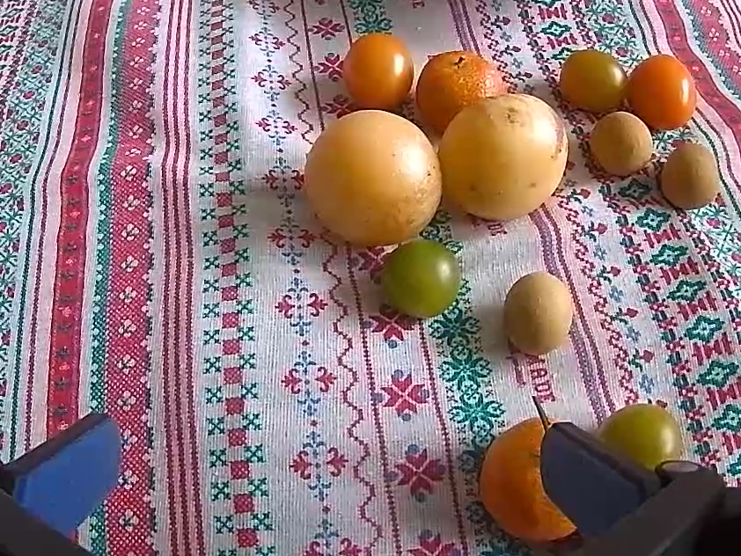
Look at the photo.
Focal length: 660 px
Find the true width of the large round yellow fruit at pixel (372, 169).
about 4.9 cm

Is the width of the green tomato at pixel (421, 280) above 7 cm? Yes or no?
no

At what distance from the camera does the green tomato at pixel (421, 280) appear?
about 22.9 cm

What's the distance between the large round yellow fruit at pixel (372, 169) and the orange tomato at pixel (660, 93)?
about 14.4 cm

